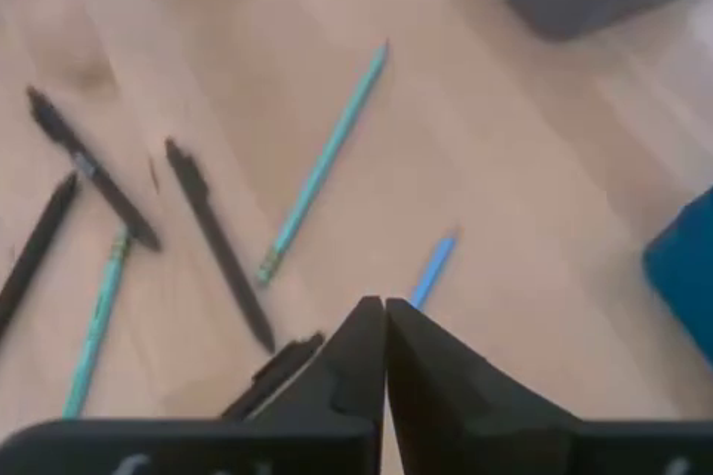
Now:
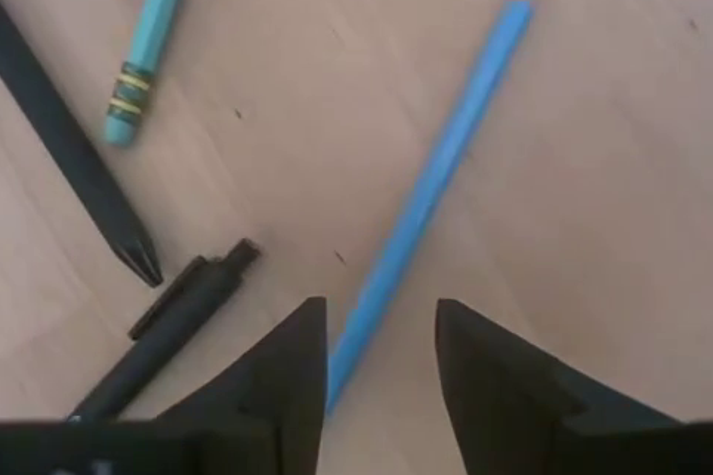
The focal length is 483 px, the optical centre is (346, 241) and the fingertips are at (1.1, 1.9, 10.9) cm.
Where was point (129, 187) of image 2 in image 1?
[263, 305]
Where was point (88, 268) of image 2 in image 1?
[234, 344]
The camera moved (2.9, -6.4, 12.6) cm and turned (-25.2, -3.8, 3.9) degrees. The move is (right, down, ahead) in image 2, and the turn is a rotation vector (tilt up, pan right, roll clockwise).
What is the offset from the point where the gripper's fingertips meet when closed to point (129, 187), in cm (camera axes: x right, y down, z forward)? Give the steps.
Same point in image 1: (263, 305)
Lens distortion: small
Corrected for the turn = (263, 305) rotated by (25.2, 3.8, -3.9) degrees = (291, 93)
Shift in x = 291 − 129 = 162 px
Pixels from centre = 291 − 346 = -55 px
Depth = (focal length × move right − pixels from centre × move ahead) ÷ shift = (483 × 2.9 − (-55) × 12.6) ÷ 162 = (1400.7 − (-693)) ÷ 162 = 2093.7 ÷ 162 = 12.9 cm
Right of the camera = (x − centre x) × depth ÷ focal length = (129 − 346) × 12.9 ÷ 483 = -5.8 cm
Down from the camera = (y − centre y) × depth ÷ focal length = (187 − 241) × 12.9 ÷ 483 = -1.4 cm
From the fingertips = (right, down, depth) − fingertips = (-5.8, -1.4, 12.9) − (1.1, 1.9, 10.9) = (-6.9, -3.3, 2.0) cm
Would closing now pinch that exact spot? no
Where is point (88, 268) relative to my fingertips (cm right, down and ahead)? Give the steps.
Same point in image 1: (234, 344)
Lens distortion: small
Corrected for the turn = (234, 344) rotated by (25.2, 3.8, -3.9) degrees = (267, 135)
Shift in x = 267 − 88 = 179 px
Pixels from centre = 267 − 346 = -79 px
Depth = (focal length × move right − pixels from centre × move ahead) ÷ shift = (483 × 2.9 − (-79) × 12.6) ÷ 179 = (1400.7 − (-995.4)) ÷ 179 = 2396.1 ÷ 179 = 13.4 cm
Right of the camera = (x − centre x) × depth ÷ focal length = (88 − 346) × 13.4 ÷ 483 = -7.2 cm
Down from the camera = (y − centre y) × depth ÷ focal length = (268 − 241) × 13.4 ÷ 483 = 0.7 cm
From the fingertips = (right, down, depth) − fingertips = (-7.2, 0.7, 13.4) − (1.1, 1.9, 10.9) = (-8.3, -1.2, 2.5) cm
Would closing now pinch that exact spot? no
